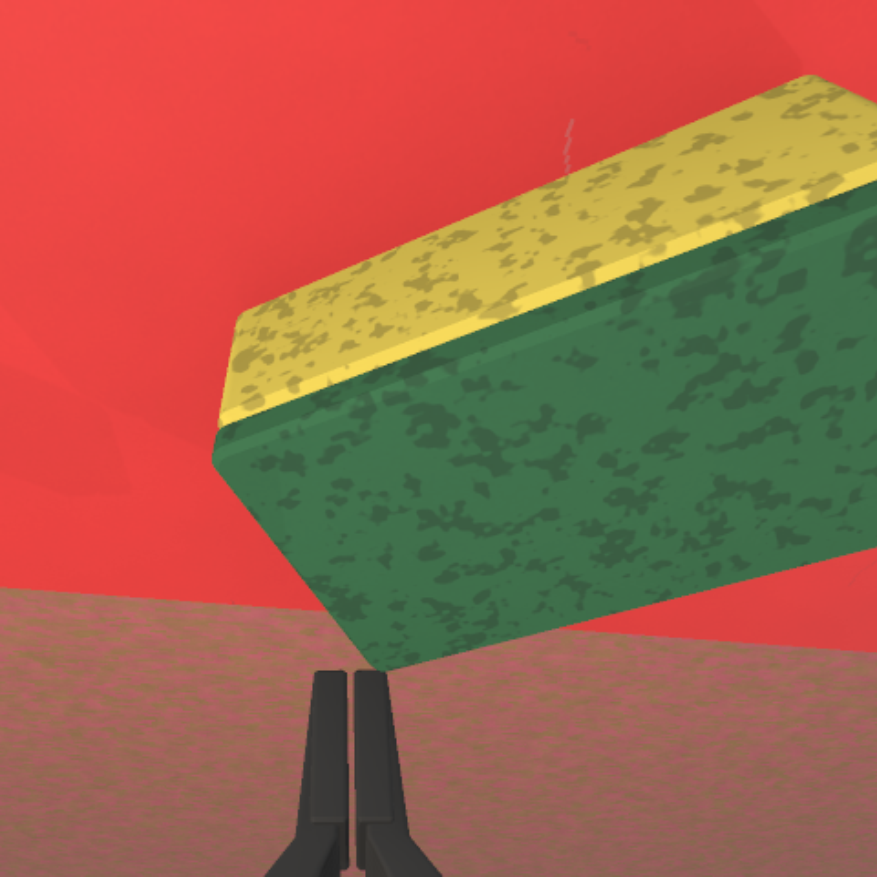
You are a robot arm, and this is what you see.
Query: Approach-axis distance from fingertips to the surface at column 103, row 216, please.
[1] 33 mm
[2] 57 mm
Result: [1]
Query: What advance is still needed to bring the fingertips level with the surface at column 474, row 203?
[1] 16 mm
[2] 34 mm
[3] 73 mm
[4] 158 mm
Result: [2]
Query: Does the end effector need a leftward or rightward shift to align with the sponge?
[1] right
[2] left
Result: [1]
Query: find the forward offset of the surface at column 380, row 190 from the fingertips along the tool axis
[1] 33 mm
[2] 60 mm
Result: [1]
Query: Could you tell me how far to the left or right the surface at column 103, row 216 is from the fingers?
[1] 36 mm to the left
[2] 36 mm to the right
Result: [1]
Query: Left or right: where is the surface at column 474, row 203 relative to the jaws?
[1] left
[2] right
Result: [2]
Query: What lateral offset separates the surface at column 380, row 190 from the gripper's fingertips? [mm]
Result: 4 mm to the right
